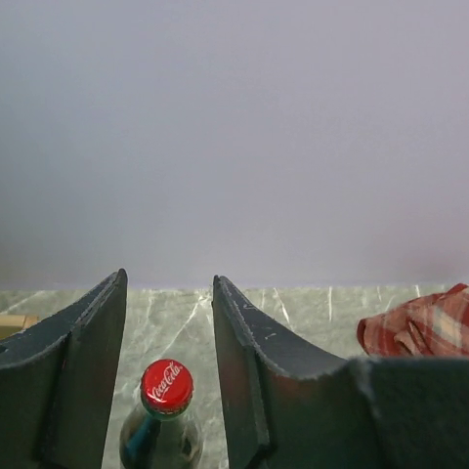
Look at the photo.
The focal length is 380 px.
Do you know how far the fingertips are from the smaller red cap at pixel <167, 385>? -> 74 mm
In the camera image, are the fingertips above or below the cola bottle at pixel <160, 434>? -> Above
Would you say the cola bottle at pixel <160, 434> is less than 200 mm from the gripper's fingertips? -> Yep
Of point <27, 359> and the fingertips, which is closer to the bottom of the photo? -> Point <27, 359>
